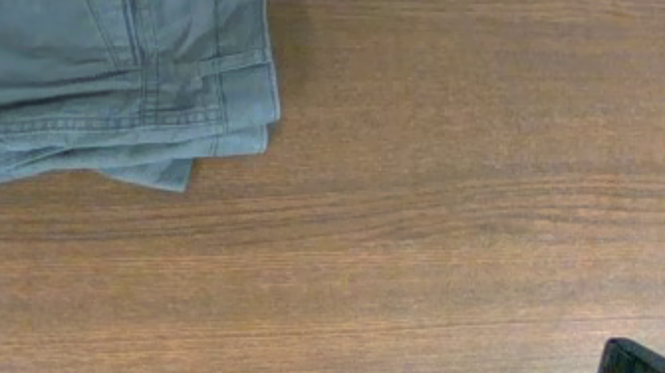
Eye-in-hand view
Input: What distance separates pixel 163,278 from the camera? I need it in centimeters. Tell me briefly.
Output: From the viewpoint of this photo, pixel 163,278 is 43.6 centimeters away.
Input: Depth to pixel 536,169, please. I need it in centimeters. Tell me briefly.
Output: The distance between the lens and pixel 536,169 is 50.0 centimeters.
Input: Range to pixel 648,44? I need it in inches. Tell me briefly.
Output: Pixel 648,44 appears at a camera distance of 21.2 inches.
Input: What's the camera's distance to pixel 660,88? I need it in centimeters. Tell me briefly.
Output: The depth of pixel 660,88 is 53.2 centimeters.
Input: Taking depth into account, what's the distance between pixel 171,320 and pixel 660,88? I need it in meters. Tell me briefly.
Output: The distance of pixel 171,320 from pixel 660,88 is about 0.421 meters.
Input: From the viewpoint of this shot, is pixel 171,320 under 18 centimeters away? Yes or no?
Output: No.
